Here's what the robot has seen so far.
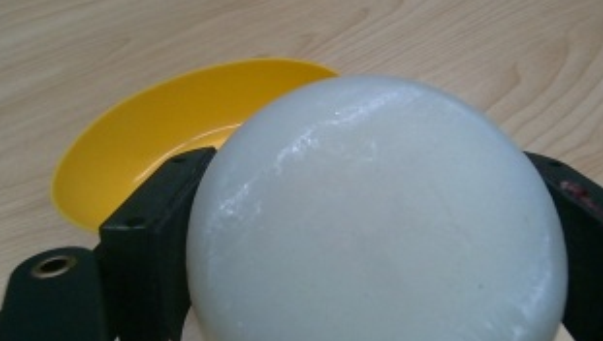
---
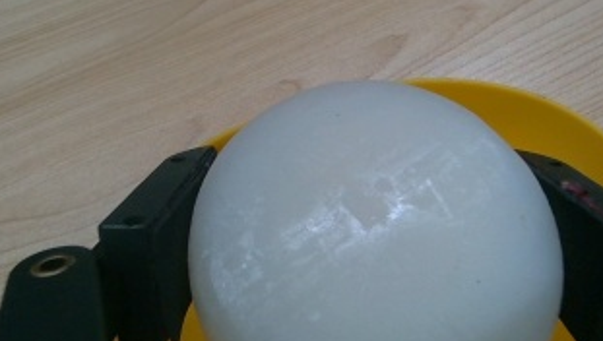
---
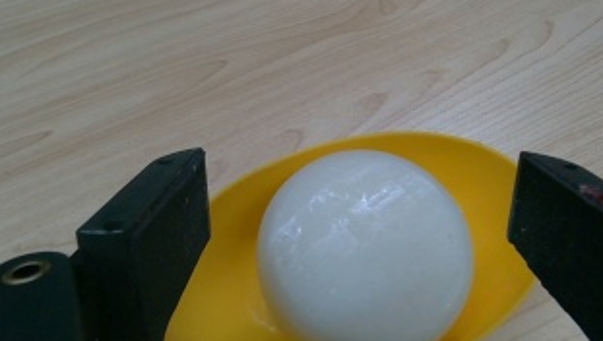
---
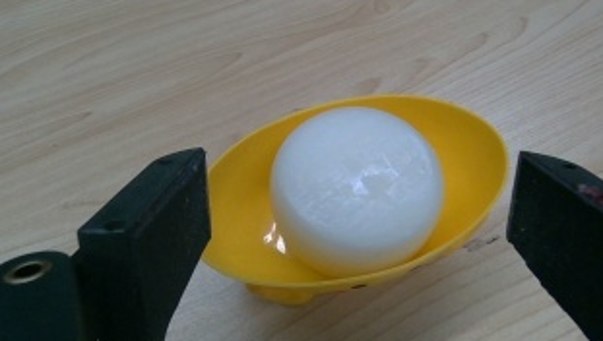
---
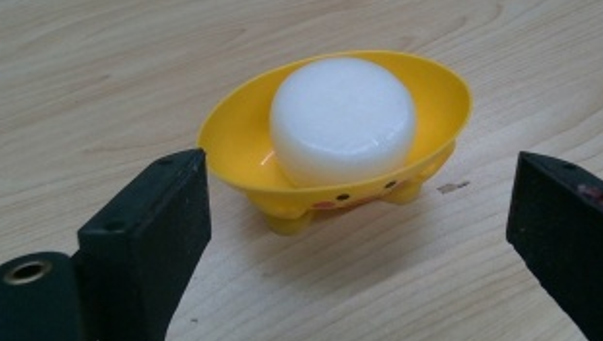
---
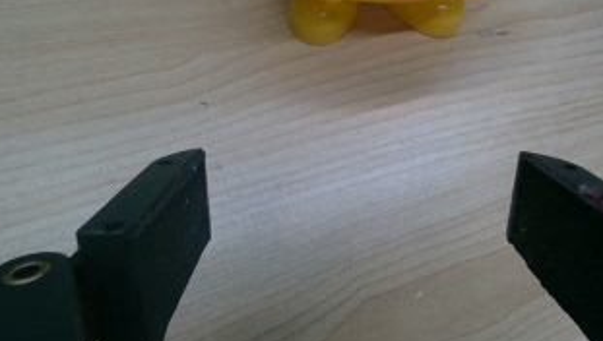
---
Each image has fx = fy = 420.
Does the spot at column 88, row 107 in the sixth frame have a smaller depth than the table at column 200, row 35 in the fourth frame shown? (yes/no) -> yes
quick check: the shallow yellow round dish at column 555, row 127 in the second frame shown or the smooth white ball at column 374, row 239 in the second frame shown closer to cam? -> the smooth white ball
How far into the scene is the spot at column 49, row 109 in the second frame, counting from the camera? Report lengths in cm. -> 17.2 cm
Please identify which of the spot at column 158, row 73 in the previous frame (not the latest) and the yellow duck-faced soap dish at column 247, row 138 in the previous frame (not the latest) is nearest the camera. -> the yellow duck-faced soap dish at column 247, row 138 in the previous frame (not the latest)
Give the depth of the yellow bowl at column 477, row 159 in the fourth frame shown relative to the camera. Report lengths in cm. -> 17.1 cm
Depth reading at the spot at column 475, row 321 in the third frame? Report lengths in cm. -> 12.2 cm
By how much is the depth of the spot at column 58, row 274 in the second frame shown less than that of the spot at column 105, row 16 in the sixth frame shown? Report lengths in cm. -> 12.7 cm
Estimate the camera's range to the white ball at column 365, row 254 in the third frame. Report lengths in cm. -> 11.8 cm
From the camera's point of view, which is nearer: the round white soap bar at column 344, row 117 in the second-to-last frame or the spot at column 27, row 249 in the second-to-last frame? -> the round white soap bar at column 344, row 117 in the second-to-last frame
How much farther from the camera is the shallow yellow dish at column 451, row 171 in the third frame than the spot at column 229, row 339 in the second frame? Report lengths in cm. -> 8.3 cm
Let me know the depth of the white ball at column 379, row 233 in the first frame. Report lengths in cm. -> 6.6 cm
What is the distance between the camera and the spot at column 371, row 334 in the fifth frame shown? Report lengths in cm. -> 19.2 cm
